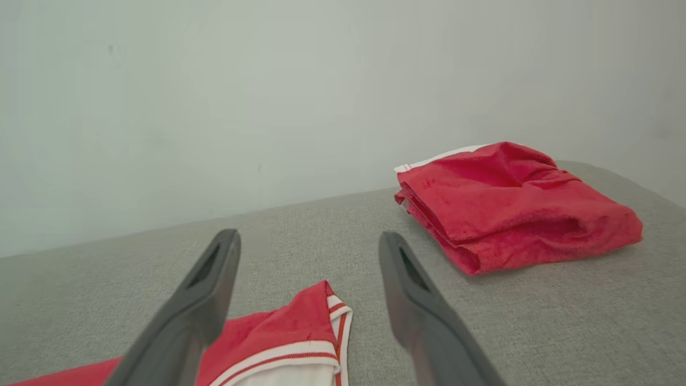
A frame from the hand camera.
Question: Quick check: how far is pixel (x=188, y=74) from pixel (x=590, y=140)?
1) 1.433 m
2) 0.711 m
Answer: 2

Question: What's the spatial distance between pixel (x=685, y=237) and pixel (x=337, y=361)?
1) 0.300 m
2) 0.440 m
3) 0.205 m
Answer: 1

Question: What's the straight distance from pixel (x=360, y=381) over to pixel (x=80, y=69)?
1) 0.631 m
2) 1.110 m
Answer: 1

Question: distance from camera to pixel (x=80, y=69)?
1) 2.193 m
2) 1.378 m
3) 0.544 m
4) 0.865 m
Answer: 3

Question: Given pixel (x=384, y=30) and pixel (x=685, y=237), return the one closer to the camera.
1) pixel (x=384, y=30)
2) pixel (x=685, y=237)
Answer: 2

Question: Pixel (x=360, y=381) nearer to the lens than pixel (x=188, y=74)?
1) Yes
2) No
Answer: 1

